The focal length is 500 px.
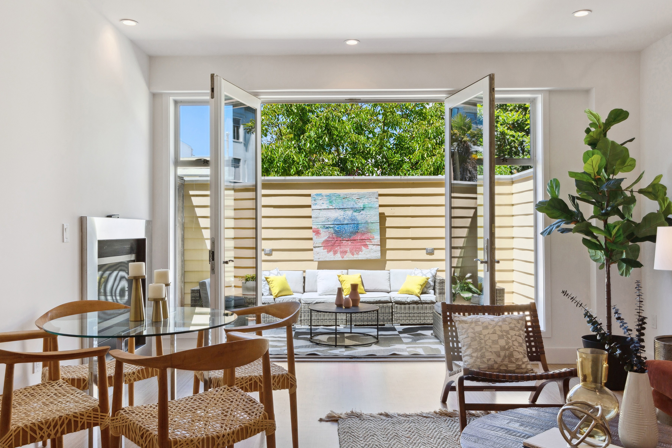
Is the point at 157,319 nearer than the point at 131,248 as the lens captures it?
Yes

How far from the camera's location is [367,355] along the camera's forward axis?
15.4 feet

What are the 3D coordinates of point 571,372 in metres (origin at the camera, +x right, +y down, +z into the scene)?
(1.26, 0.79, 2.64)

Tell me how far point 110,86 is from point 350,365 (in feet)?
9.67

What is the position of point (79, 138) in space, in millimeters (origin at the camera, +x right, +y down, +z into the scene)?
(-1647, -549, 3209)

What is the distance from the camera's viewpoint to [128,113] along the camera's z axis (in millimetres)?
4005

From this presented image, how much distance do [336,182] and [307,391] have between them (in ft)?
14.1

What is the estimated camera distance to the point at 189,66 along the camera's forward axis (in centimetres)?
443

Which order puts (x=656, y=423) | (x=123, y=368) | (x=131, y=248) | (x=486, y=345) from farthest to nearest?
(x=131, y=248) > (x=486, y=345) > (x=123, y=368) > (x=656, y=423)

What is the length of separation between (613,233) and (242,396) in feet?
9.97

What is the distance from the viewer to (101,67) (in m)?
3.55

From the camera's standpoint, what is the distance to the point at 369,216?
741cm

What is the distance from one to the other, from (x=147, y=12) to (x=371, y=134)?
6184mm

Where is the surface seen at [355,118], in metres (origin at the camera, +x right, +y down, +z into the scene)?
(0.37, -1.97, 9.30)

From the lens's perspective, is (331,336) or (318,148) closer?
(331,336)

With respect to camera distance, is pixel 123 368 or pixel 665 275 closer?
pixel 123 368

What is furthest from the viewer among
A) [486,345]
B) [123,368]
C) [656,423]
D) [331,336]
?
[331,336]

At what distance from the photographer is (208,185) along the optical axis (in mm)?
4687

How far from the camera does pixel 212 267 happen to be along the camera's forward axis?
12.6ft

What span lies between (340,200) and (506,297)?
3.12 meters

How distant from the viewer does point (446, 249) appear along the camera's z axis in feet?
14.7

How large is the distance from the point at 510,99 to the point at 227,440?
3989mm

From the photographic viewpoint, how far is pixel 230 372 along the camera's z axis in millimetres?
2218
